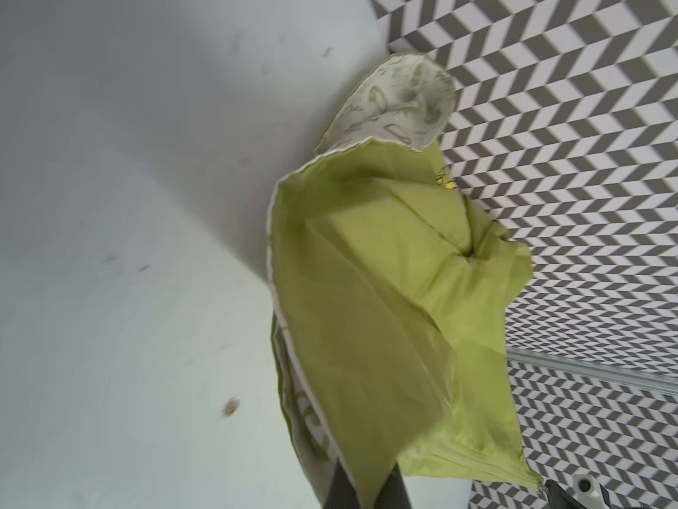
<question>Pixel (x=385, y=208) is how far from the camera in cm?</question>
<answer>27.7</answer>
<question>Is the distance from the camera to pixel (x=105, y=266) smaller than the distance from the camera to pixel (x=623, y=431)?</question>
<answer>yes</answer>
<question>How far does the camera sit from pixel (x=117, y=437) in cm?</question>
<answer>15.3</answer>
<question>What's the camera's distance to pixel (x=631, y=418) in cm?</question>
<answer>65.8</answer>
<question>At what distance from the camera does pixel (x=45, y=220) appear in cm?</question>
<answer>13.8</answer>
<question>Find the depth of pixel (x=91, y=247). (Unit: cm)</question>
<answer>14.9</answer>
